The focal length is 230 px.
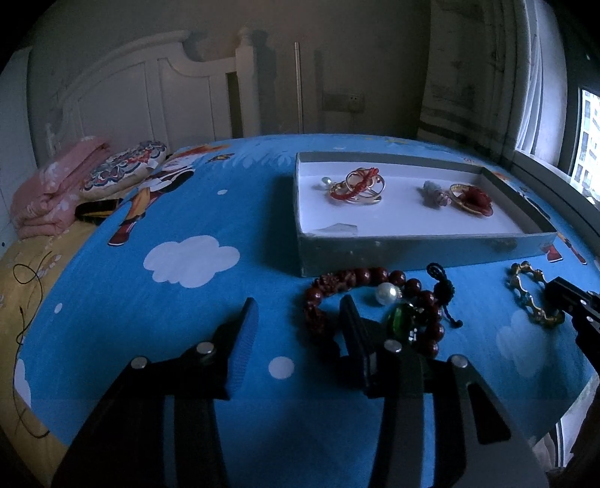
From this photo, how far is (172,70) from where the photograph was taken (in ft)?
2.159

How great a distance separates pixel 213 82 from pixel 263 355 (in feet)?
3.299

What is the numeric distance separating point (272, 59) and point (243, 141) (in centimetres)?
60.0

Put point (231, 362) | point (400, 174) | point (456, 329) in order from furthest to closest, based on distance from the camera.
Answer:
1. point (400, 174)
2. point (456, 329)
3. point (231, 362)

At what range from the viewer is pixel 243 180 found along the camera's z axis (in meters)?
0.282

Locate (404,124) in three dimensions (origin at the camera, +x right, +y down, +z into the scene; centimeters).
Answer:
(46.2, -53.7, 83.8)

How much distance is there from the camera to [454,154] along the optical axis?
0.421 metres

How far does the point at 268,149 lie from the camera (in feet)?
1.235

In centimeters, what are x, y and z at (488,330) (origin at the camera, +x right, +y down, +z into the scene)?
(12.2, 5.4, 10.5)

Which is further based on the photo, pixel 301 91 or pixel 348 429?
pixel 301 91

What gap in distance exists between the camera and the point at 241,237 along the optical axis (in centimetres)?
18.9

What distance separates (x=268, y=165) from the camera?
0.320 metres

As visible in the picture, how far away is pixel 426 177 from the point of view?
0.897ft

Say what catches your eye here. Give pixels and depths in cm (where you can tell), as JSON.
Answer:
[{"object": "tray", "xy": [413, 247], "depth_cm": 13.4}, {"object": "red bead bracelet", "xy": [375, 297]}]

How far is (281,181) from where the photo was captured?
0.900 feet

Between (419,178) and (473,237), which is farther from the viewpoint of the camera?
(419,178)

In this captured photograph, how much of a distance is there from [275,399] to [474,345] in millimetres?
117

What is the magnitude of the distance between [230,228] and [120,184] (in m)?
0.614
